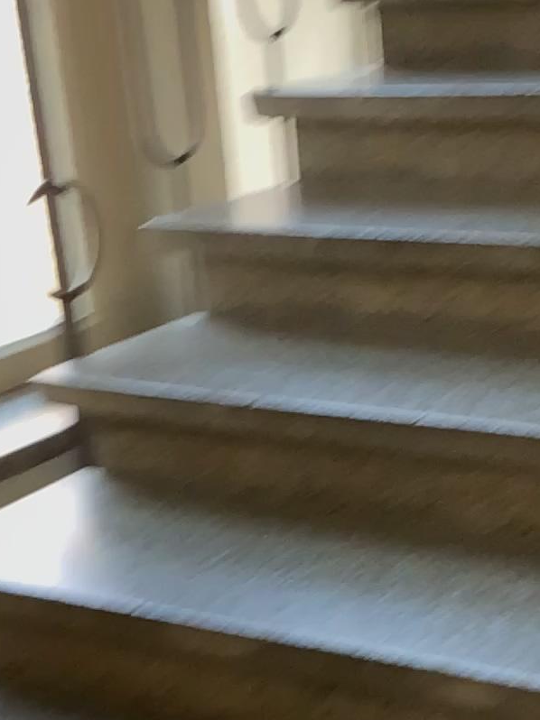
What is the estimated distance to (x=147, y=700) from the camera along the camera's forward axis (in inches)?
68.5

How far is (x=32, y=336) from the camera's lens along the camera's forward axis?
273cm

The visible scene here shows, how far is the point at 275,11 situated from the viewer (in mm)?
3267

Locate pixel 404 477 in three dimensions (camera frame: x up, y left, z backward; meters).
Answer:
(-0.15, -0.17, -1.83)

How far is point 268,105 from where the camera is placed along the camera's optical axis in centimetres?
250

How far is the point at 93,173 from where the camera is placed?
2.32 m

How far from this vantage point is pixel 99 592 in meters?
1.73

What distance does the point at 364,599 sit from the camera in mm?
1684

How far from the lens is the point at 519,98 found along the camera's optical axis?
2.27 metres

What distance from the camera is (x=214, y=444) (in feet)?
6.39
